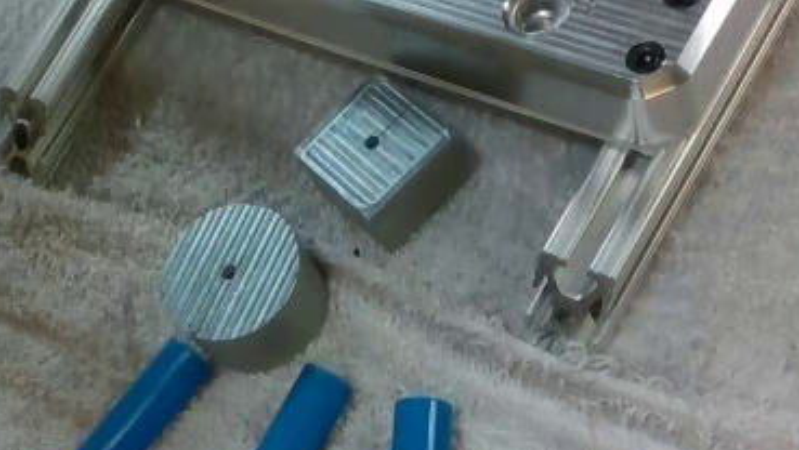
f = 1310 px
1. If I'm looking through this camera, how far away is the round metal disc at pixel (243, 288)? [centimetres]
42.4
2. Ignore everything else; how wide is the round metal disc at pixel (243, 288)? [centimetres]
4.7
